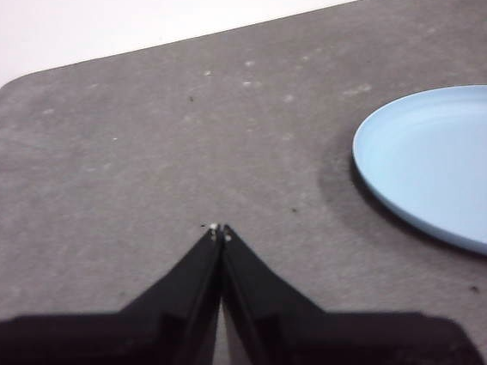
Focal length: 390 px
The separation between the fingertips and the plate at pixel (429,159) measures 256mm.
